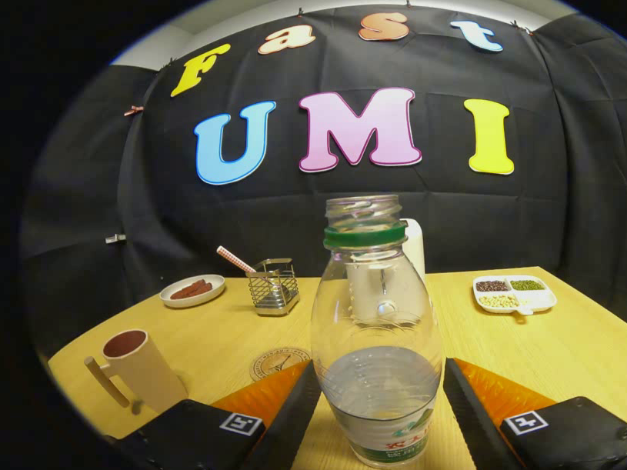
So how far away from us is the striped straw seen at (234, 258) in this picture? Its depth is about 46.0 cm.
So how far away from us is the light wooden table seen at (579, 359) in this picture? Its depth is about 12.7 cm.
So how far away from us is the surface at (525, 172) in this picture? Its depth is about 54.4 cm.
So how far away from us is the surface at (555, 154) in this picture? Its depth is about 49.6 cm.
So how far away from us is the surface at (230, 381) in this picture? Its depth is about 25.2 cm.
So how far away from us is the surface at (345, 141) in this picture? Its depth is about 69.5 cm.
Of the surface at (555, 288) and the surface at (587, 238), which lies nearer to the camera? I'd say the surface at (555, 288).
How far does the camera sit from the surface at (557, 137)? It's about 48.5 cm away.
